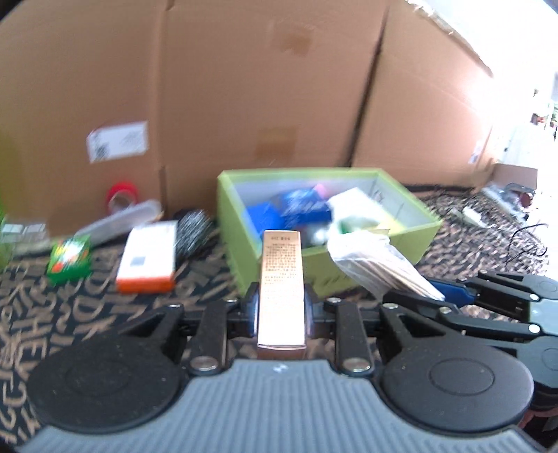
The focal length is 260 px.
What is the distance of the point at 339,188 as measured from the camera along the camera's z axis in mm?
418

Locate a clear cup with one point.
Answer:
(24, 232)

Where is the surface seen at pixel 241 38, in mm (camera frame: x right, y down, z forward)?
(-49, -236, 266)

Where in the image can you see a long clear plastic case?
[120,225]

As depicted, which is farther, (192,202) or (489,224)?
(489,224)

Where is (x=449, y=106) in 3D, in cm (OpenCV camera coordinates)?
(42.7, -29.8, 50.9)

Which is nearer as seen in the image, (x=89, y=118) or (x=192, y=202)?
(x=89, y=118)

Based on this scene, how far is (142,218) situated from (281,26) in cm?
32.5

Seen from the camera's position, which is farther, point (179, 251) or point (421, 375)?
point (179, 251)

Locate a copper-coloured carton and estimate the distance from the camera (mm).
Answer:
(282, 289), 133 mm

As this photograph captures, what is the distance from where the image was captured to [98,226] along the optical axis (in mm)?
292

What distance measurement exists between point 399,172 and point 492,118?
570mm

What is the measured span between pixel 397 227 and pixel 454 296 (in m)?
0.260

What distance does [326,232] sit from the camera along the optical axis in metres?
0.283

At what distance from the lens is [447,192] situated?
28.17 inches

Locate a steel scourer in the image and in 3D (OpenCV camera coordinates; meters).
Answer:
[193,233], at (-0.109, 0.012, 0.312)

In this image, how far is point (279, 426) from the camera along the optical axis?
0.136 ft

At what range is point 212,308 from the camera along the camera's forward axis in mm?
90

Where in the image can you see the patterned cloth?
(52, 313)

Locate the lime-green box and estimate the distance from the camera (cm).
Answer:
(237,223), 27.1 cm

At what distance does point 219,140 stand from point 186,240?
0.473 ft

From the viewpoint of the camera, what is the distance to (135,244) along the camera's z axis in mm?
291

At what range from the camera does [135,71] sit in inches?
9.21
